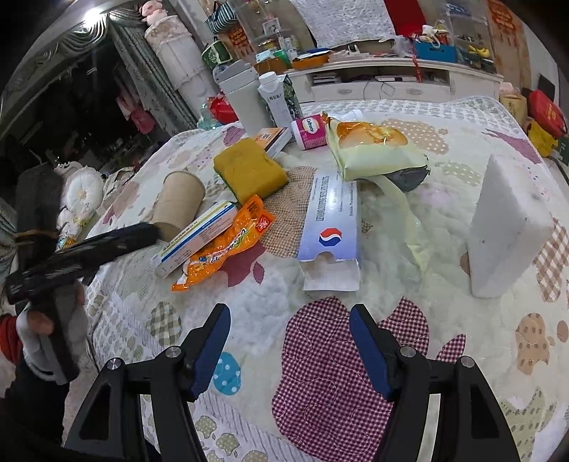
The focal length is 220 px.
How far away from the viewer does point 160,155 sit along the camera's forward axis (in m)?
0.614

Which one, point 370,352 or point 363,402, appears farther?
point 363,402

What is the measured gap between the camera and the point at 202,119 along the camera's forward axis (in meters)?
1.993

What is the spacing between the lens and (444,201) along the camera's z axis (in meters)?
0.171

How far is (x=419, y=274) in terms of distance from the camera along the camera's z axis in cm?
14.6

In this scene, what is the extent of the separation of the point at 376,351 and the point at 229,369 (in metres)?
0.126

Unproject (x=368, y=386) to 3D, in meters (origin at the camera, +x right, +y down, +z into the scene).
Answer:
(0.053, 0.086, 0.115)

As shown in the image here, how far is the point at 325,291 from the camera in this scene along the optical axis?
6.60 inches

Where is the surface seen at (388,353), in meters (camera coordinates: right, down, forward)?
(0.039, 0.039, 0.072)

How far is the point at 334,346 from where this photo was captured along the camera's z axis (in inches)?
5.52

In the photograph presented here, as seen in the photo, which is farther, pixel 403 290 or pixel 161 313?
pixel 161 313

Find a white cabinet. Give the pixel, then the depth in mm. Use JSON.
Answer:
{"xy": [391, 80], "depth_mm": 1071}

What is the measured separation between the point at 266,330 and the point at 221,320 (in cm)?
7.0

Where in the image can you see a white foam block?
(509, 227)

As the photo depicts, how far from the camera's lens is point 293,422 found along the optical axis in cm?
11.6

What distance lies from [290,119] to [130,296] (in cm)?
37.3

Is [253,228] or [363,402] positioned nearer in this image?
[363,402]

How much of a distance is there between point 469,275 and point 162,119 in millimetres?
2757

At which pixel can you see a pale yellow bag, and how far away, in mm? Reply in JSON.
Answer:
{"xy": [373, 153], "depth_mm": 141}

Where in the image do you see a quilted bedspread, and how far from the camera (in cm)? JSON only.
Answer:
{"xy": [445, 220], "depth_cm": 16.0}

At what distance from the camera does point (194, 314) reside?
0.201m
